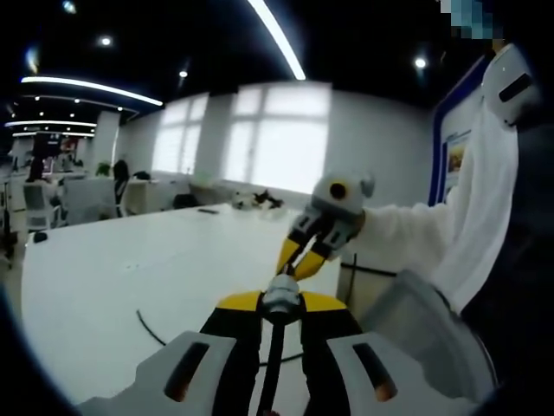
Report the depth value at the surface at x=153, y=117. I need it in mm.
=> 3128
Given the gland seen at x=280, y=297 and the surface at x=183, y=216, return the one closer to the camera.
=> gland seen at x=280, y=297
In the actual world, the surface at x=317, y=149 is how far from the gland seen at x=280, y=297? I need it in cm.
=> 235.9
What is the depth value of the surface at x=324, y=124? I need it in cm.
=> 217.0
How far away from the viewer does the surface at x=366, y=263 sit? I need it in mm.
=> 2300
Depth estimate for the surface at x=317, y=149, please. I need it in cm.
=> 224.6
